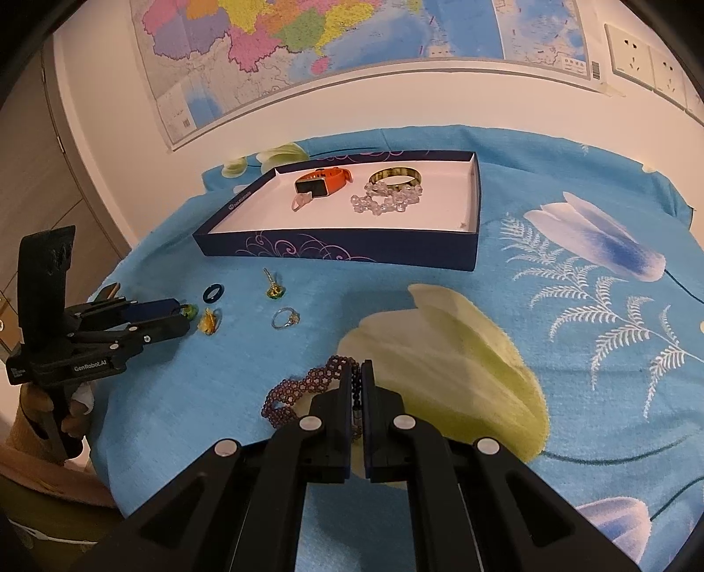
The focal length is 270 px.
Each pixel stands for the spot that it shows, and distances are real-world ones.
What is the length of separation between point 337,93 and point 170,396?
1.505ft

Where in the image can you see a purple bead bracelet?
(308, 383)

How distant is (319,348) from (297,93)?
17.33 inches

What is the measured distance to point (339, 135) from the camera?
390 millimetres

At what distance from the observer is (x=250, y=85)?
13.95 inches

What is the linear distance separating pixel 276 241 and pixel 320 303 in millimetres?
79

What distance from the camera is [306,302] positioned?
193 millimetres

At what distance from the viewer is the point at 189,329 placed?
8.09 inches

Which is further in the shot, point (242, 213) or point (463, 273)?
point (242, 213)

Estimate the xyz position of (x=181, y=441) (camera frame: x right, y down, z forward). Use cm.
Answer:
(-11.2, 8.9, 13.3)

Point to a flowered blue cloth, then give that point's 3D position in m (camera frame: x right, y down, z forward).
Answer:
(572, 352), at (0.123, 0.027, 0.113)

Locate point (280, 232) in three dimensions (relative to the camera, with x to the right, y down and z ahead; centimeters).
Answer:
(-6.2, -6.0, 21.4)

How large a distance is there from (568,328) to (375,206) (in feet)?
0.687

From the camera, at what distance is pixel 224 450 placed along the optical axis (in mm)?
61

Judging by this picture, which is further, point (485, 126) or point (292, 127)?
point (292, 127)

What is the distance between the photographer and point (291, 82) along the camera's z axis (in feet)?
1.107

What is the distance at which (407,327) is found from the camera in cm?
15.7

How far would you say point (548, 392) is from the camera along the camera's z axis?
0.342ft

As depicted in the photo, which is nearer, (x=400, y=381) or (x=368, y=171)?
(x=400, y=381)
